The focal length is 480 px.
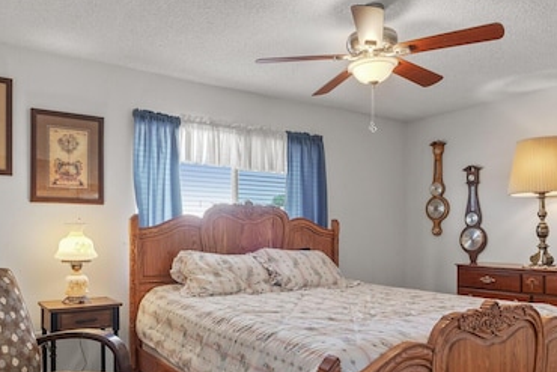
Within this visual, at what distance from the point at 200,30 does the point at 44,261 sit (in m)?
2.04

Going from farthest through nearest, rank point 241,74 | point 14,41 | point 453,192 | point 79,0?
1. point 453,192
2. point 241,74
3. point 14,41
4. point 79,0

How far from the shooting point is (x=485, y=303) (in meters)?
2.38

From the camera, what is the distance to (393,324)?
2.36 meters

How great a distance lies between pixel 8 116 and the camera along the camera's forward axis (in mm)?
3428

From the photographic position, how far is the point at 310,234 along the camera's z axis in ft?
15.6

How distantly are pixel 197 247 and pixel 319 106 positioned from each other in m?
2.13

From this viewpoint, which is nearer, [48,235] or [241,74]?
[48,235]

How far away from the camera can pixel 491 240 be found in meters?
4.96

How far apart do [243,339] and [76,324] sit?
1.49 metres

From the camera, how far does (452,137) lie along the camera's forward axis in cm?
546

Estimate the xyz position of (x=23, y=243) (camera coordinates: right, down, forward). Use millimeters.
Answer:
(-1900, 428, 3417)

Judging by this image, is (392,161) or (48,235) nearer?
(48,235)

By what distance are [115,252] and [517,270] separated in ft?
11.1

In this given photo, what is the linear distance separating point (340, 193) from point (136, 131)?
2.39m

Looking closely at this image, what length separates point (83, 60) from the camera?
3.81 m

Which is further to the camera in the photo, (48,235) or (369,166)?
(369,166)

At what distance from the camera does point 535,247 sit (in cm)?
460

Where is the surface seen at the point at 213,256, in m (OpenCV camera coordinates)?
(-0.53, 0.57, 3.77)

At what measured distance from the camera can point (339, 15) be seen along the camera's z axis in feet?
10.1

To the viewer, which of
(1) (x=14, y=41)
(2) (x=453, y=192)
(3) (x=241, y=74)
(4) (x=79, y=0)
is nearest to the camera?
(4) (x=79, y=0)

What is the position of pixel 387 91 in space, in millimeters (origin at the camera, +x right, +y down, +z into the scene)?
(1022, -880, 4684)

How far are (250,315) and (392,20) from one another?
6.66 feet
